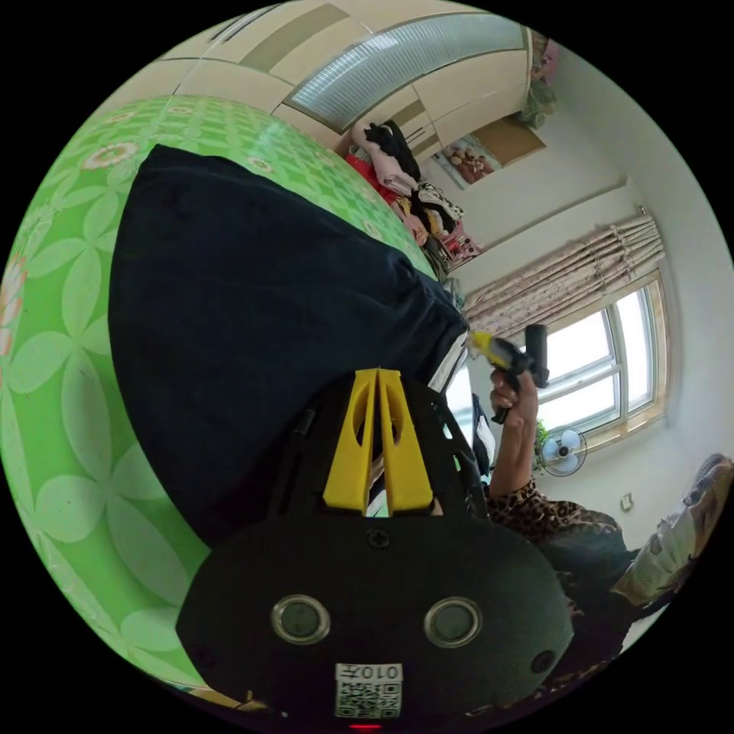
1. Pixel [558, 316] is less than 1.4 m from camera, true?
nope
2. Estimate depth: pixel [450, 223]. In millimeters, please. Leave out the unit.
1797
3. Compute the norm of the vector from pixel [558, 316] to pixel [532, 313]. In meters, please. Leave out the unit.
0.362
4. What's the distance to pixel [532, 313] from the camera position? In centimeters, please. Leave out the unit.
196.8
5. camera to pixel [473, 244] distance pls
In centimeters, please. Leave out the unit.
213.2
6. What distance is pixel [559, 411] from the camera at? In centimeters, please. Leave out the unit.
284.3
